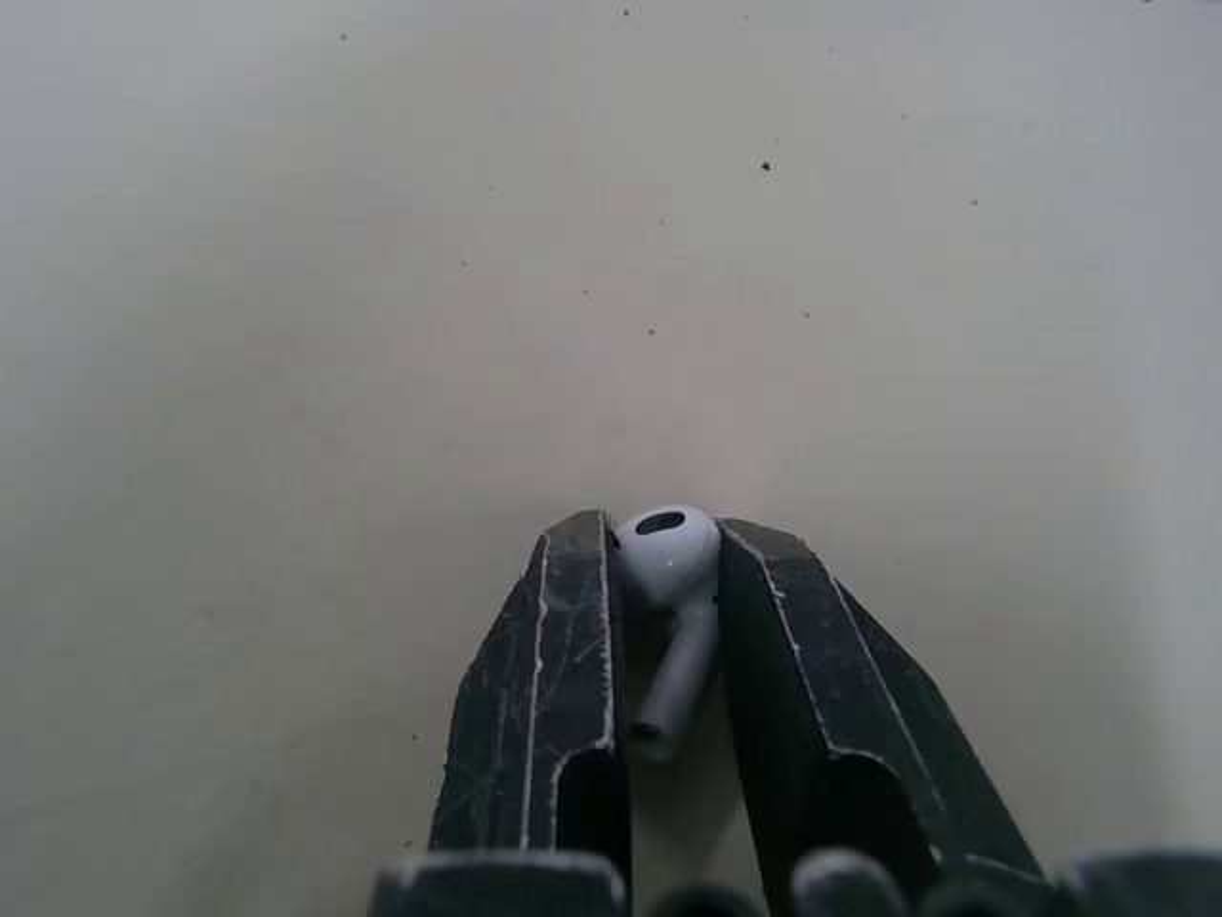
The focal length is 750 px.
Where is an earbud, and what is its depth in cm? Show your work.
Pixel: (673, 543)
Endpoints: (665, 506), (682, 735)
Apparent size = √((682 − 665)² + (735 − 506)²) = 230 px
Physical size ≈ 2.7 cm
Depth = focal length × physical size / apparent size = 750 × 2.7 / 230 = 8.8 cm
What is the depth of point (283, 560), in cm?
10.3
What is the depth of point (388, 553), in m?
0.10
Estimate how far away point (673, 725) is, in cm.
8.5
